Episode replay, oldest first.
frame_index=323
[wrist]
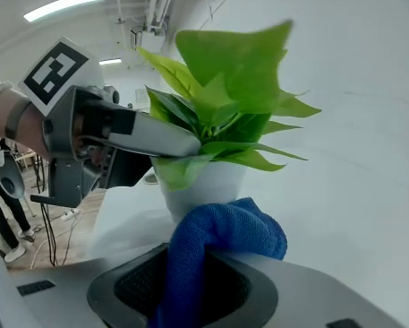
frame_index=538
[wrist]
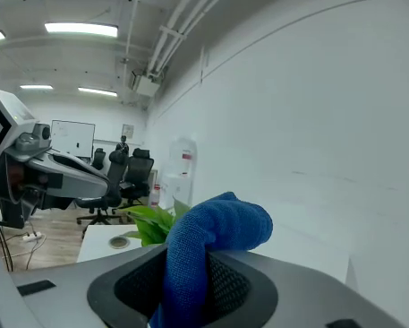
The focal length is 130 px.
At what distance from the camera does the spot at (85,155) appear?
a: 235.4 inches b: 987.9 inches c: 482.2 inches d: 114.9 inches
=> d
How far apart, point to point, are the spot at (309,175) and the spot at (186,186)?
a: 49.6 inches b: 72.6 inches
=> a
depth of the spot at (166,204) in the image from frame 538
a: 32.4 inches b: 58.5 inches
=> b
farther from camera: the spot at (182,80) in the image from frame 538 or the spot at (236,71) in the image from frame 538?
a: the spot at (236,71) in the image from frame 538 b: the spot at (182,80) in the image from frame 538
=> b
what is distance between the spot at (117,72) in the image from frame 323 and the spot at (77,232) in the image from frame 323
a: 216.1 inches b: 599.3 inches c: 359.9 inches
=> a
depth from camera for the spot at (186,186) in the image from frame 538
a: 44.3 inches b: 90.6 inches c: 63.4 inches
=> c
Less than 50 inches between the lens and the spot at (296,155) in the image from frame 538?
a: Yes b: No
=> a
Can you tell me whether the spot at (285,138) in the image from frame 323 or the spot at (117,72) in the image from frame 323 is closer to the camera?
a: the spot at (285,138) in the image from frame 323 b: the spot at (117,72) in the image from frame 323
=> a
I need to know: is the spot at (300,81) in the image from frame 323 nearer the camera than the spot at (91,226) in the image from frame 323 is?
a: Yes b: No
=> a
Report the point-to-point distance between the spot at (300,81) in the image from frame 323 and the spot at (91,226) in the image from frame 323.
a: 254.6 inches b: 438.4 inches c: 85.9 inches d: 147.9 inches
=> c
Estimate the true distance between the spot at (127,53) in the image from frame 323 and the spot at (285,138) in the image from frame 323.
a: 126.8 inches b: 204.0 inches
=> b
